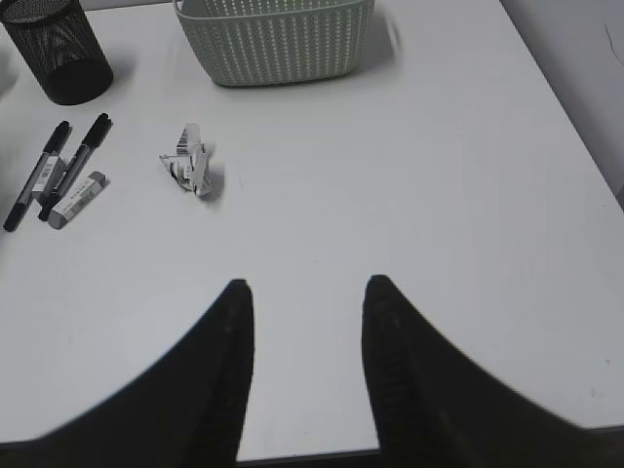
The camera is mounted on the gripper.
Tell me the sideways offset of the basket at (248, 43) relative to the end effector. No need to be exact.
0.05 meters left
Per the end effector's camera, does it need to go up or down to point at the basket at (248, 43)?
Up
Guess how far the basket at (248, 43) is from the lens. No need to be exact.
0.46 meters
